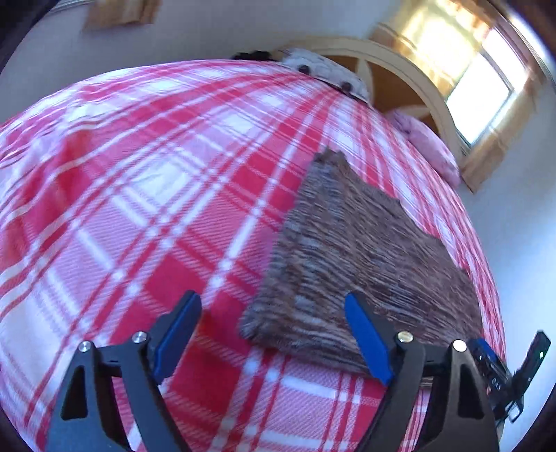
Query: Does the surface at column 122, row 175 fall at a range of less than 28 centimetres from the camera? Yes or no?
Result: Yes
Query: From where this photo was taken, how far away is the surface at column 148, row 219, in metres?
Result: Depth: 0.130 metres.
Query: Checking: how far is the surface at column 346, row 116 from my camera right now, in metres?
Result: 0.586 metres from the camera.
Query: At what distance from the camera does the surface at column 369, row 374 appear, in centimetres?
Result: 12.2 centimetres from the camera.
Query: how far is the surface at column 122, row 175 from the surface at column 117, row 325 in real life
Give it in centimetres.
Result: It comes to 11.7 centimetres.
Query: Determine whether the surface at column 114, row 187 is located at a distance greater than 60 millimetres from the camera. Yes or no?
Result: Yes
